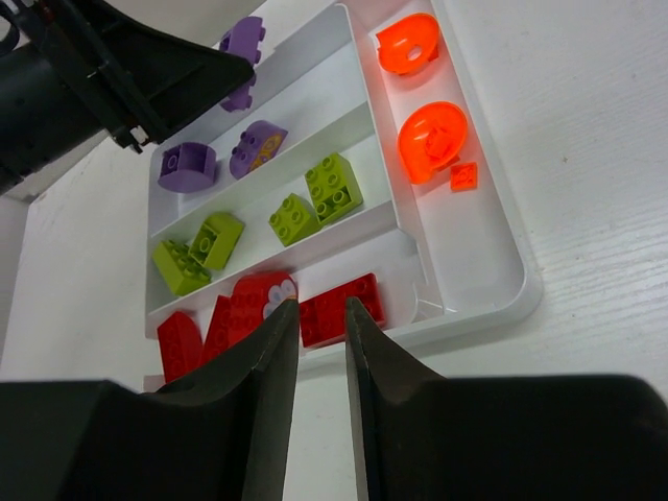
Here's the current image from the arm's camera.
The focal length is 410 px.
> With columns numbered from the right edge, is the column shift that would bring the red lego seen at [180, 338] to the centre positive or negative?
negative
> Pulling the white tray seen at [449, 256] to centre it in the picture: is the leading edge its left or right side?
left
> Does dragging the red lego seen at [180, 338] leftward take it away from the middle of the image?
yes
